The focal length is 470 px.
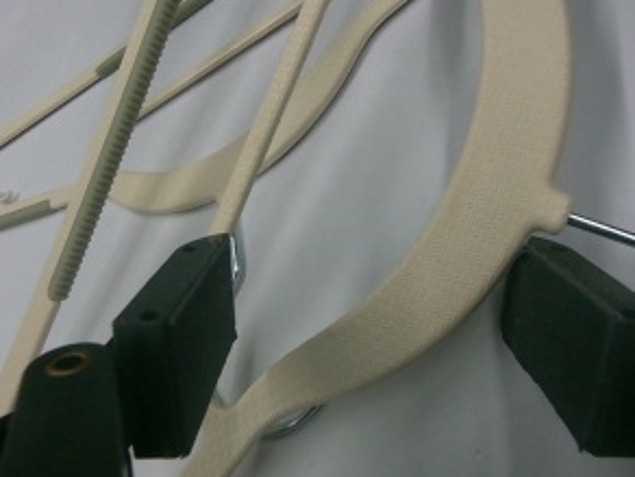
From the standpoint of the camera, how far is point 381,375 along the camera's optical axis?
11.1cm

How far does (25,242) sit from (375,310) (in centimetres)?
21.0

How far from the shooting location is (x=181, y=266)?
3.50 inches

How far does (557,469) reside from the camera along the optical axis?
0.306ft

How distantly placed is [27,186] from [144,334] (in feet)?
0.768

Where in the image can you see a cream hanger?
(492,190)

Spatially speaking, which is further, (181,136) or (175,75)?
(175,75)

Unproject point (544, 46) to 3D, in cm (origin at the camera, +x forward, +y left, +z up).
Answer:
(10.1, -5.0, 4.2)

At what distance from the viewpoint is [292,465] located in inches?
4.83

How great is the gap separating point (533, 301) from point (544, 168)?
27mm

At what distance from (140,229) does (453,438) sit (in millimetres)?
142

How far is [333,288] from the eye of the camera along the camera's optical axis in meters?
0.135

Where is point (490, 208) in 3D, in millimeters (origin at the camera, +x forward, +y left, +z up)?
(94, -35, 6)

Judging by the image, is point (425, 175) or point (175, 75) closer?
point (425, 175)

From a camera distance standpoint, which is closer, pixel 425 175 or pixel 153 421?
pixel 153 421

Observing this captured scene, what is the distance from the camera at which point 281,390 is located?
11.7 centimetres

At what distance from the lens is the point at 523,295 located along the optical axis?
86mm

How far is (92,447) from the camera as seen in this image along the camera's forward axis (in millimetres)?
53
